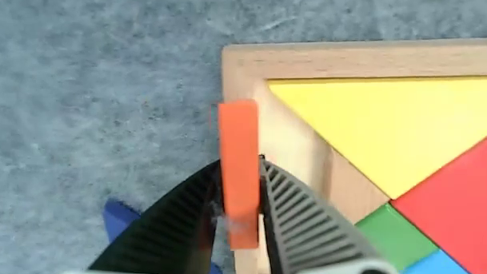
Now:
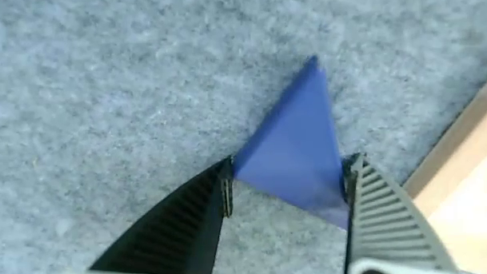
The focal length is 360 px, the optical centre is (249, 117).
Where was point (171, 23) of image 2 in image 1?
[43, 202]
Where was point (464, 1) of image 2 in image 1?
[193, 140]
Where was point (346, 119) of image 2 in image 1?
hidden
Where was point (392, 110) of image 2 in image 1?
hidden
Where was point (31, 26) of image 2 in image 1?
out of view
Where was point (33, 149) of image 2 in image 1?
out of view
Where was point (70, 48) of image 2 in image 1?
[0, 231]
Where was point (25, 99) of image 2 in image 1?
out of view
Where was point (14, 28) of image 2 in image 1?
out of view
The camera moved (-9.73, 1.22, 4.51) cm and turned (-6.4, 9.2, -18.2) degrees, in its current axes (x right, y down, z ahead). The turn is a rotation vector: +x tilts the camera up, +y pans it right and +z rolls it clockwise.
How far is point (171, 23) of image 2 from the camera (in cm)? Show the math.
Same point in image 1: (43, 202)
Lens distortion: small
With the camera's turn undone = (43, 202) rotated by (6.4, -9.2, 18.2) degrees = (-51, 83)
Shift in x = -51 - 171 = -222 px
Pixels from centre = -51 - 249 = -300 px
Depth = (focal length · move right - pixels from centre · move ahead) / shift = (360 · (-9.73) - (-300) · 4.51) / (-222) = (-3502.8 - (-1353)) / (-222) = -2149.8 / (-222) = 9.7 cm
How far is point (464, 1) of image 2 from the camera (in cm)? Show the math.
Same point in image 1: (193, 140)
Lens distortion: small
With the camera's turn undone = (193, 140) rotated by (6.4, -9.2, 18.2) degrees = (134, 72)
Shift in x = 134 - 464 = -330 px
Pixels from centre = 134 - 249 = -115 px
Depth = (focal length · move right - pixels from centre · move ahead) / shift = (360 · (-9.73) - (-115) · 4.51) / (-330) = (-3502.8 - (-518.65)) / (-330) = -2984.15 / (-330) = 9.0 cm
